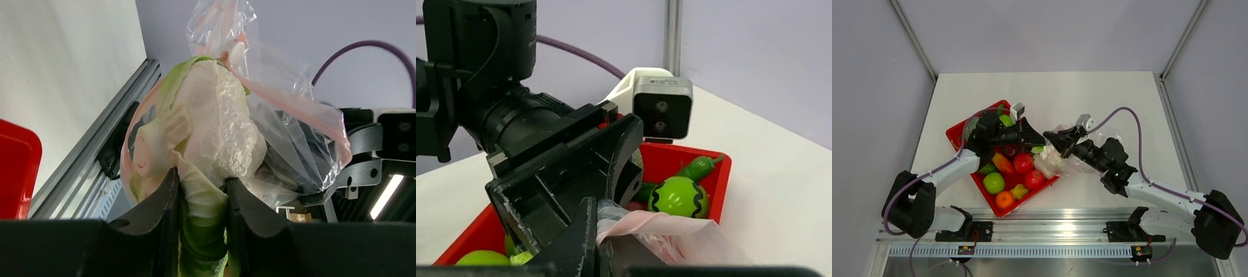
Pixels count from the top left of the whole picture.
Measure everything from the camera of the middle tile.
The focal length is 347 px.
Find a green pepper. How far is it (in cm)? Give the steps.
Location: (700, 166)
Edge pixels: (693, 159), (706, 176)
Size in pixels = √((706 − 693)² + (176 − 159)²) = 21 px
Real size ≈ 3.0 cm
Depth = focal length × real size ÷ size in pixels = 347 × 3.0 ÷ 21 = 49.6 cm
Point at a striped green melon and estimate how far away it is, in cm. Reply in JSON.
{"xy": [678, 197], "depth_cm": 44.6}
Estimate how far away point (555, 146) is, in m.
0.210
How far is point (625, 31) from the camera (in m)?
0.798
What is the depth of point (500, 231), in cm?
46.3
